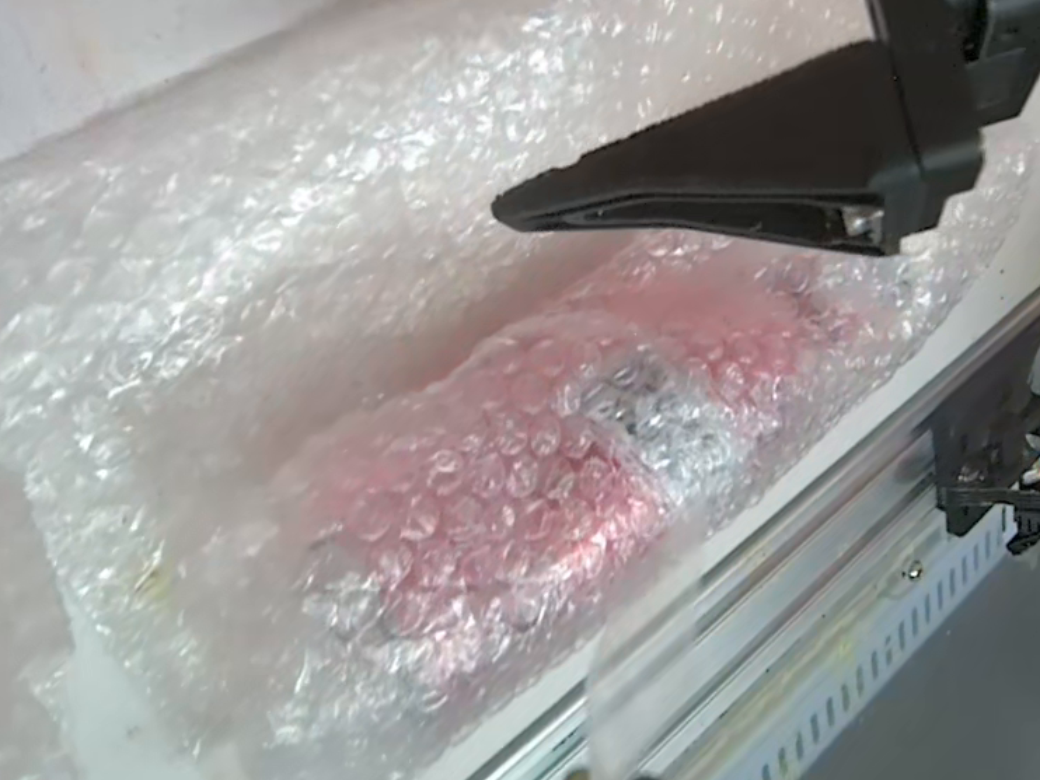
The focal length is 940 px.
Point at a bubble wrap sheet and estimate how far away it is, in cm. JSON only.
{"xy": [363, 430], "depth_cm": 21.6}
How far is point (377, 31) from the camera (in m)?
0.22
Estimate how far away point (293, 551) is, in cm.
19.8
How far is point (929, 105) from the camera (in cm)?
14.4
